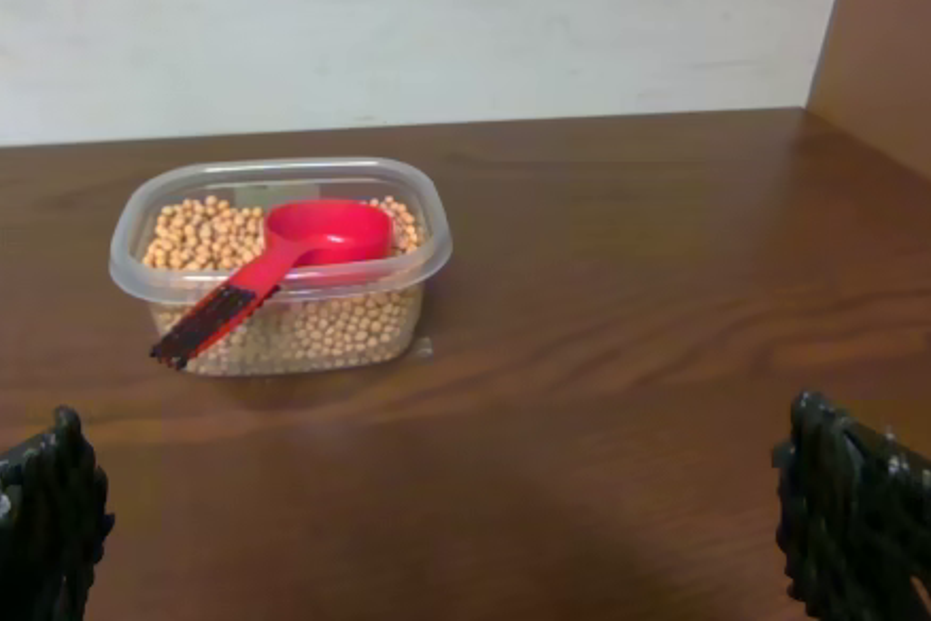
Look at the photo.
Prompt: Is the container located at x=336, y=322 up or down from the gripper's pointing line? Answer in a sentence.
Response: For pointing at the container located at x=336, y=322, the required vertical shift in the tool frame is down.

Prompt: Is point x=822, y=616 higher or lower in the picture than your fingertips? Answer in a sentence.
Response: Point x=822, y=616 is lower in the picture.

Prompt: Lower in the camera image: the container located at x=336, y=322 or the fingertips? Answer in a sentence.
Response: The fingertips are lower in the camera image.

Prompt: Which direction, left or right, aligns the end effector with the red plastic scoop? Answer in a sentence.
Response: To grasp the red plastic scoop, the jaws have to slide left.

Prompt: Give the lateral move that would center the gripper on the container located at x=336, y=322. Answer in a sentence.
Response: The left-right offset of the container located at x=336, y=322 with respect to the end effector is 0.043 m left.

